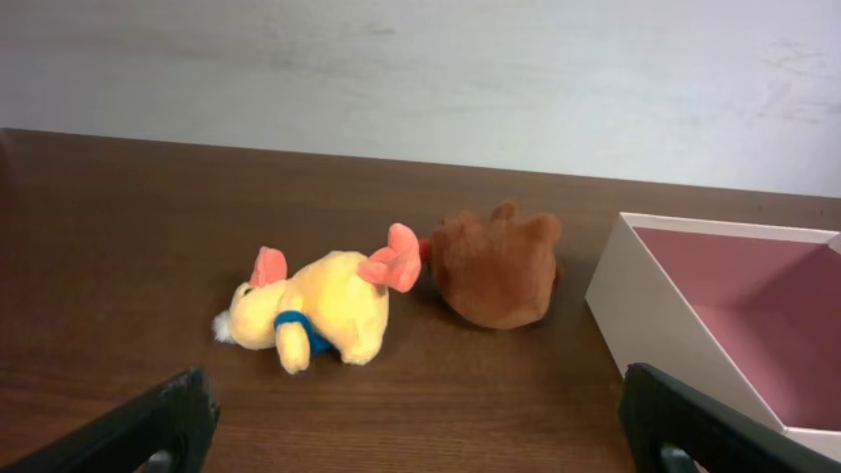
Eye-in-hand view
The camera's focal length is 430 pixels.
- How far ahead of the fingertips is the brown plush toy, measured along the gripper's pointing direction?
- ~211 millimetres
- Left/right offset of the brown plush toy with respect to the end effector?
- right by 57 millimetres
